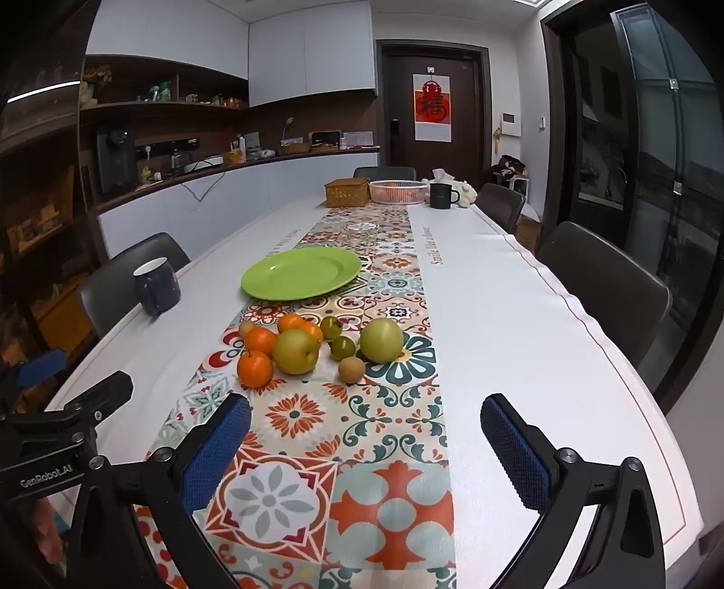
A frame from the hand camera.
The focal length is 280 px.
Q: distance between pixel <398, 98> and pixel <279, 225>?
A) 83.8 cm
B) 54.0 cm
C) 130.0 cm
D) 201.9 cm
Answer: D
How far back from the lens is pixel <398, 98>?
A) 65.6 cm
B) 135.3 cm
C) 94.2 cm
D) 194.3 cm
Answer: D
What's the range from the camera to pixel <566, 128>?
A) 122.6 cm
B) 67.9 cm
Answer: A
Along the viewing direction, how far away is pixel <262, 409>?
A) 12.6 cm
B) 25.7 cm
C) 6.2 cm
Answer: B
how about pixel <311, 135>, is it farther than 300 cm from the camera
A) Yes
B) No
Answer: B
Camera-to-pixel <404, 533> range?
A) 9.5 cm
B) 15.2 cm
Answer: B
